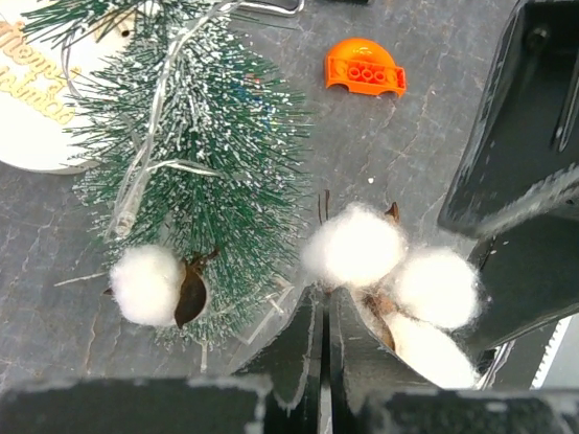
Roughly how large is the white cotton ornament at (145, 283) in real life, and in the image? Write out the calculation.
Actual span ≈ 3.4 cm
Opposite edges: (136, 323), (154, 245)
Apparent span = √((154 - 136)² + (323 - 245)²) = 80 px
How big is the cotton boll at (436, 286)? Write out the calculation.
Actual span ≈ 3.3 cm
Opposite edges: (407, 259), (471, 319)
Apparent span = √((471 - 407)² + (319 - 259)²) = 88 px
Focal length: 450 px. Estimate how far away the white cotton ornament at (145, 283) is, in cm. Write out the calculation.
Depth = focal length · actual span / apparent span = 450 · 3.4 / 80 = 19.1 cm
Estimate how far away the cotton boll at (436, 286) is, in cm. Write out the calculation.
Depth = focal length · actual span / apparent span = 450 · 3.3 / 88 = 16.9 cm
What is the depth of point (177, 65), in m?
0.15
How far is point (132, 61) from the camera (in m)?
0.15
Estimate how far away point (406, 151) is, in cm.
55.6
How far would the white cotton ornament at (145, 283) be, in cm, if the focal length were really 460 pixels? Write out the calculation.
Depth = focal length · actual span / apparent span = 460 · 3.4 / 80 = 19.6 cm
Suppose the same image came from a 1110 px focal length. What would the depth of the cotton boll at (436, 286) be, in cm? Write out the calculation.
Depth = focal length · actual span / apparent span = 1110 · 3.3 / 88 = 41.6 cm
